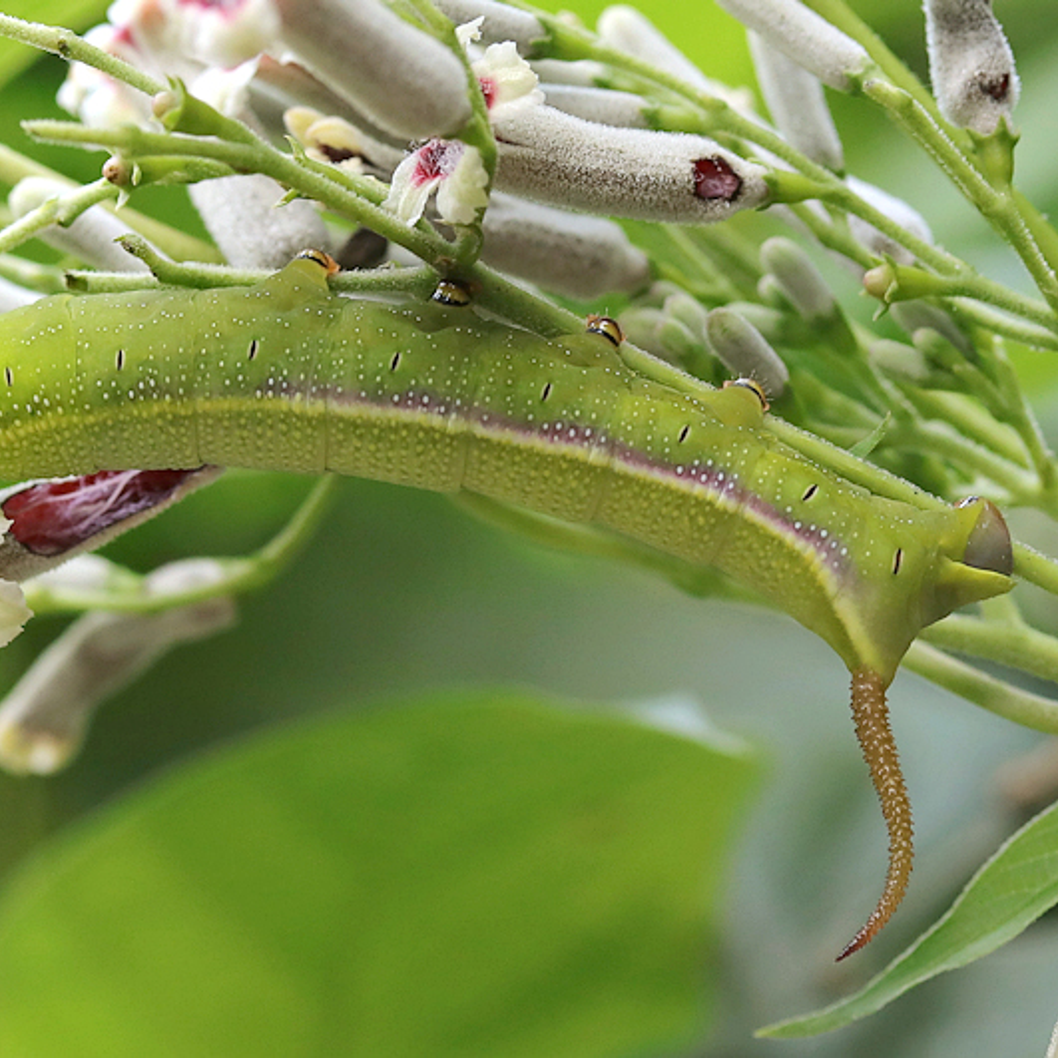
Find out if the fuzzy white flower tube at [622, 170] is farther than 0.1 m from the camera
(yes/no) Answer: no
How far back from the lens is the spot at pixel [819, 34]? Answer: Close to 9.1 cm.
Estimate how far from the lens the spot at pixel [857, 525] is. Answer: I'd say 8.7 cm.
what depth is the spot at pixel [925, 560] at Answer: It's about 8.6 cm away.
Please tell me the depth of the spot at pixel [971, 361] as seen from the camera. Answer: I'd say 9.6 cm.
